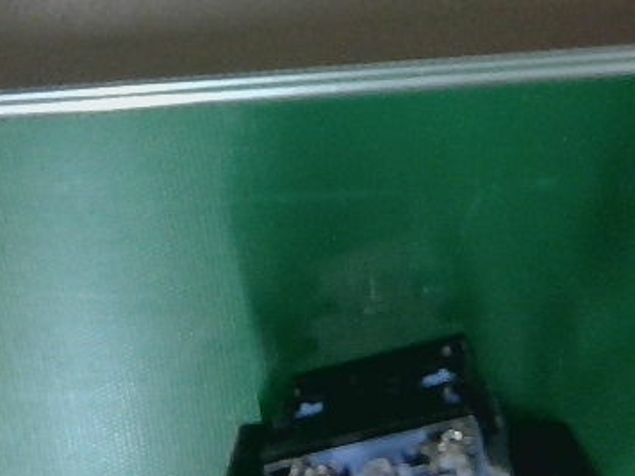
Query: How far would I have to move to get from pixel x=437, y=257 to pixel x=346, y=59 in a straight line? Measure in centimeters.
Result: 7.5 centimeters
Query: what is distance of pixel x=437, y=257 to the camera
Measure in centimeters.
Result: 14.1 centimeters
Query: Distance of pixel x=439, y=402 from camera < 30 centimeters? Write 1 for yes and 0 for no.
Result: 1
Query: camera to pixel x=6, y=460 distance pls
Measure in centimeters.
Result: 16.4 centimeters
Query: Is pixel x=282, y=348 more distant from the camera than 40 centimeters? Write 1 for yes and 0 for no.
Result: 0
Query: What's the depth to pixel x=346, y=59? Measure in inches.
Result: 7.8 inches
